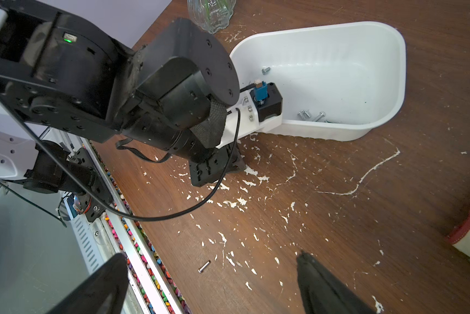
[request] how do i move the hand so it points straight at the white rectangular plastic storage box seen at <337, 72>, left/right and up/down
Report lengths in inches. Digits only. Count right and up as positive.
[reply] +8.6, +2.8
[request] How much does the wrist need to advance for the fingertips to be even with the white rectangular plastic storage box seen at <337, 72> in inches? Digits only.
[reply] 11.4
